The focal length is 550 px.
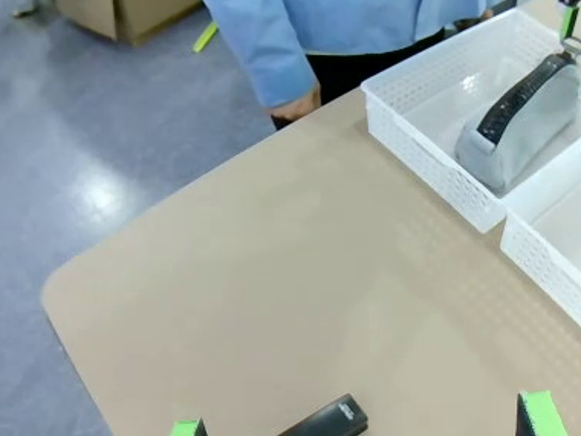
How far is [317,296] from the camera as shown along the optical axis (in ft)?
1.791

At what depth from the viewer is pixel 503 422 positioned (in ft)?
1.499

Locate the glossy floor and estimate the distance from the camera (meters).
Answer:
[12,239], 1.750 meters

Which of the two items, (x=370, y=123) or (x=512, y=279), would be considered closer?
(x=512, y=279)

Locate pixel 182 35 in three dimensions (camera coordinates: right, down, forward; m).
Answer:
(-0.470, -0.792, 2.301)

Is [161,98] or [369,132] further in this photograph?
[161,98]

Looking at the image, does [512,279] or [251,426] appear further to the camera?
[512,279]

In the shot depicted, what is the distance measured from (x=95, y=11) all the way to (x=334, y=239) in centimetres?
208.8

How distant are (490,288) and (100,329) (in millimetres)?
402

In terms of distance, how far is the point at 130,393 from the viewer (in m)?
0.498

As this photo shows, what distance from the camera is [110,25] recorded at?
220.3cm

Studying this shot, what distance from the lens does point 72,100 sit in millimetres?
2142

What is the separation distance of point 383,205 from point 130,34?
1987 mm

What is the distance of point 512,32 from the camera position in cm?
70.4

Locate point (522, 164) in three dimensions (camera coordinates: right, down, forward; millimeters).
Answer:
(270, -66, 612)

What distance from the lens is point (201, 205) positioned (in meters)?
0.619

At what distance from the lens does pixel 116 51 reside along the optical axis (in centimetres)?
229.4

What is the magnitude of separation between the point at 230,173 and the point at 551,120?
396mm
